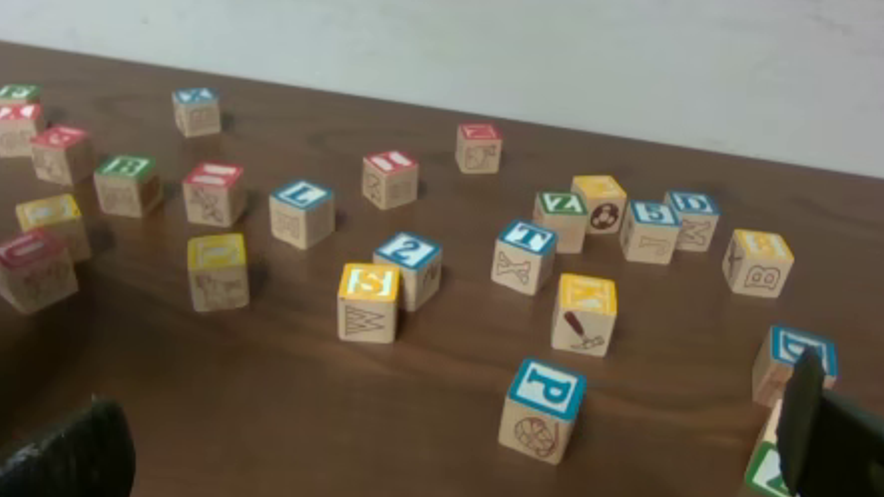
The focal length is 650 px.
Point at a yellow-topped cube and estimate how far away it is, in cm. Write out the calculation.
Pixel: (585, 316)
Endpoints: (578, 352), (591, 278)
Size in the image = √((591 − 578)² + (352 − 278)²) = 75 px
Physical size ≈ 4.1 cm
Distance = focal length × physical size ÷ size in the image = 650 × 4.1 ÷ 75 = 35.5 cm
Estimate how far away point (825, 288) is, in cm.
43.0
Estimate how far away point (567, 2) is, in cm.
55.8
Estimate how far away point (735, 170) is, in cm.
56.7
